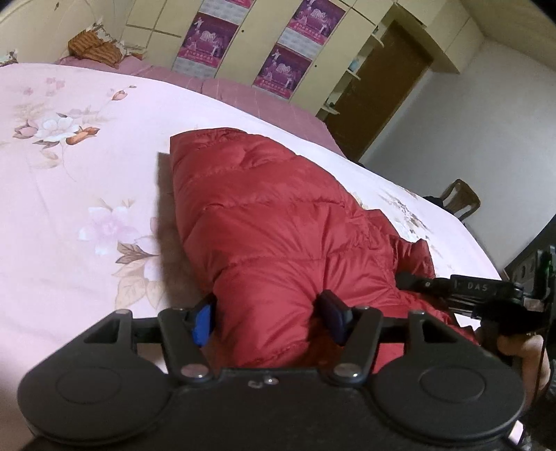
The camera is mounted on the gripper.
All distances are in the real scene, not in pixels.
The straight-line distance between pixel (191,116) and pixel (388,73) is 3.4m.
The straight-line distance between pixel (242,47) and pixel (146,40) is 0.9m.
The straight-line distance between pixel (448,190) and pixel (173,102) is 2.8m.
